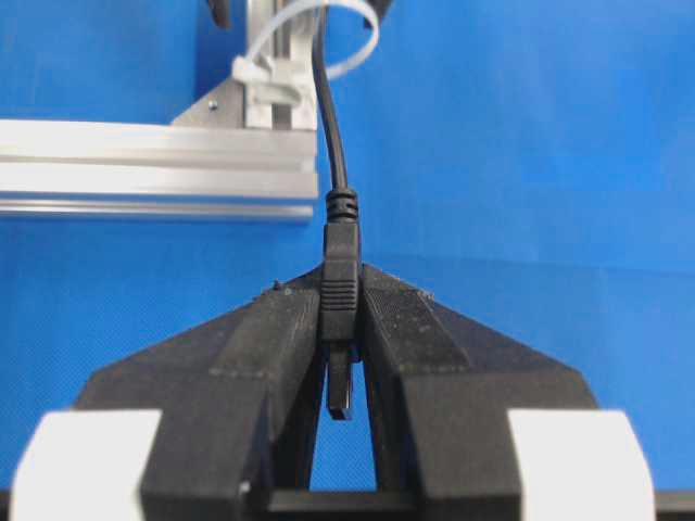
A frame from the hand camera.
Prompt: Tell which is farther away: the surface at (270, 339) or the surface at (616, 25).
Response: the surface at (616, 25)

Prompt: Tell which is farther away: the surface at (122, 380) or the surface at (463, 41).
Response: the surface at (463, 41)

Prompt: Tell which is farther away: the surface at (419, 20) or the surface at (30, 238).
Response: the surface at (419, 20)

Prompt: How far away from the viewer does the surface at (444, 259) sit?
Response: 300 mm

